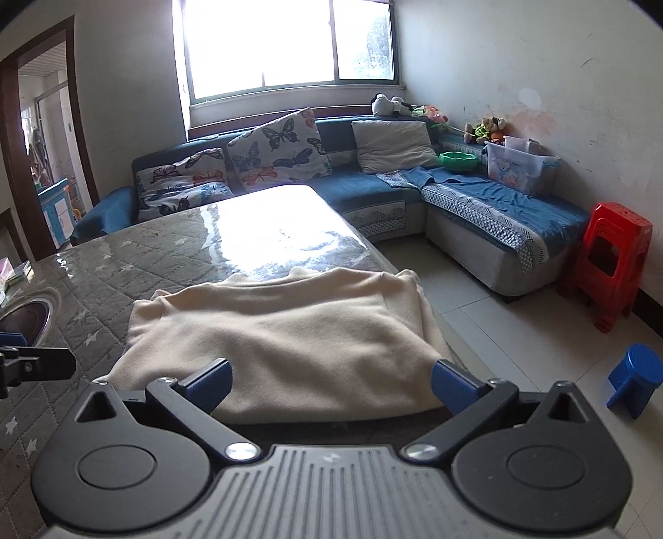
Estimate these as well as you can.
From where the picture was taken, the folded cream fleece sweater at (286,336) is about 22.5 cm away.
The surface at (158,411) sits 7.3 cm from the camera.
distance from the surface at (102,168) to the folded cream fleece sweater at (286,336) is roughly 232.9 cm
